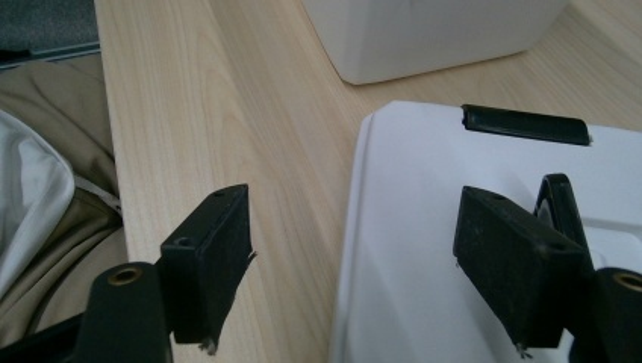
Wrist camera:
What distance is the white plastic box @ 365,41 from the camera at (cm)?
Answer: 18.6 centimetres
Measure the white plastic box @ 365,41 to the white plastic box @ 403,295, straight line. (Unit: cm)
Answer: 13.7 centimetres
